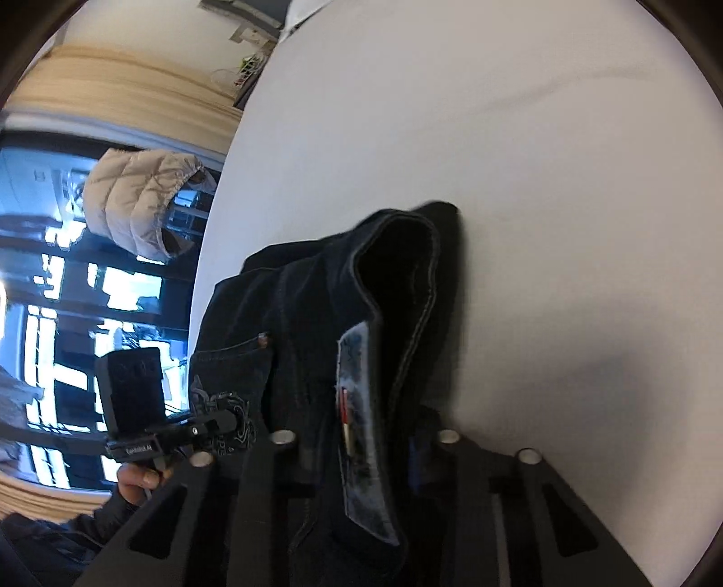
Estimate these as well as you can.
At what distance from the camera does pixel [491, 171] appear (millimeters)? approx. 121 millimeters
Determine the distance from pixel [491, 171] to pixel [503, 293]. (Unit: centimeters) approx. 7 centimeters
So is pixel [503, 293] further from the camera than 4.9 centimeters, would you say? yes
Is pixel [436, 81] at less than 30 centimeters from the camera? yes
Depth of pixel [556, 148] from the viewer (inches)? approx. 4 inches
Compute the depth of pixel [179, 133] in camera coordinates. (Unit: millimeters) approx. 1104 millimeters
